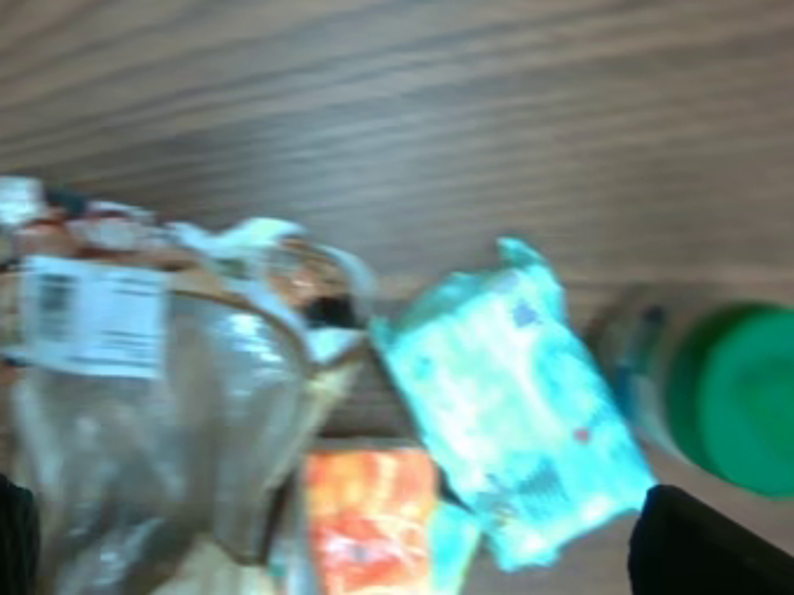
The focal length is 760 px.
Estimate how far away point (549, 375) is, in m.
0.312
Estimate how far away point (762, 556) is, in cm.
7.3
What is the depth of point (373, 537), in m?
0.274
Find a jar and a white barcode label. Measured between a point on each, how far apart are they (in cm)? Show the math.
Jar: pixel (738, 375), depth ≈ 25.6 cm
White barcode label: pixel (94, 303), depth ≈ 26.3 cm
Difference across the image ≈ 22.1 cm
Depth difference = 26.3 − 25.6 = 0.7 cm
Distance = √(difference across the image² + depth difference²) = √(22.1² + 0.7²) = 22.1 cm
